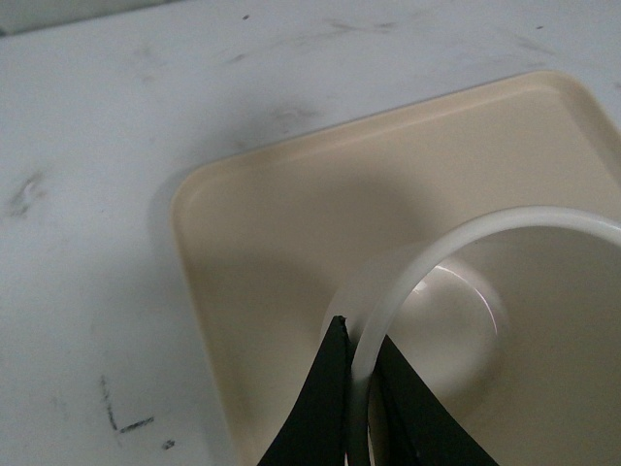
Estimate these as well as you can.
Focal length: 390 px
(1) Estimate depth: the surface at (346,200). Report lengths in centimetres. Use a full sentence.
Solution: By my estimate, the surface at (346,200) is 23.9 cm from the camera.
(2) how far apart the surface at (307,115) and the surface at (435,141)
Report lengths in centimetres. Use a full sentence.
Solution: The estimated distance from the surface at (435,141) to the surface at (307,115) is 8.8 cm.
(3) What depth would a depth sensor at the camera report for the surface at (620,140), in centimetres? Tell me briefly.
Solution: The depth of the surface at (620,140) is 26.2 cm.
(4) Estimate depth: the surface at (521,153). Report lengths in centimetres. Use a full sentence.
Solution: Seen from the camera, the surface at (521,153) lies at a depth of 25.9 cm.
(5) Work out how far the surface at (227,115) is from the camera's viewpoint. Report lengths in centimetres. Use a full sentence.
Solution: Looking through the camera, the surface at (227,115) is about 25.6 cm away.
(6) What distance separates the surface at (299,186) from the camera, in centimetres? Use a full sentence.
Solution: The surface at (299,186) lies at roughly 24.0 cm from the camera.
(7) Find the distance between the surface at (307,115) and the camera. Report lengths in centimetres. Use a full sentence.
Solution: Along the camera's viewing axis, the surface at (307,115) is 26.0 cm out.
